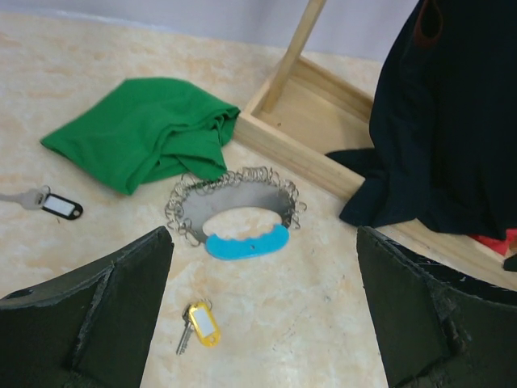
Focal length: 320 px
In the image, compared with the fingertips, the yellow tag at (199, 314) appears lower.
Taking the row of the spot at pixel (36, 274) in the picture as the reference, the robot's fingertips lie above it.
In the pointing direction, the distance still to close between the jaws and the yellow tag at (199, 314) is 3.8 cm.
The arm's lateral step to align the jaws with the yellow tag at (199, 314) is 6.9 cm left.
